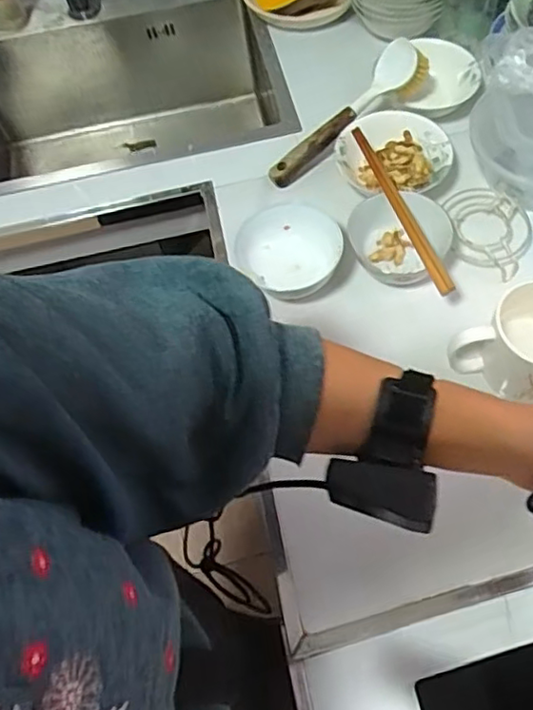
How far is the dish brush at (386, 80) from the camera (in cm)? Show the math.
Opposite edges: (280, 188), (418, 49)
Actual size parallel to the image plane: about 24.4 cm
Apparent size = sqrt((418 - 280)^2 + (188 - 49)^2) = 196 px
Focal length: about 620 px
Depth = focal length * actual size / apparent size = 620 * 24.4 / 196 = 77.2 cm
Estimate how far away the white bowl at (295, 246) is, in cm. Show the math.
Opposite edges: (233, 251), (343, 251)
Actual size parallel to the image plane: about 12.1 cm
Apparent size = 343 - 233 = 110 px
Depth = focal length * actual size / apparent size = 620 * 12.1 / 110 = 68.2 cm
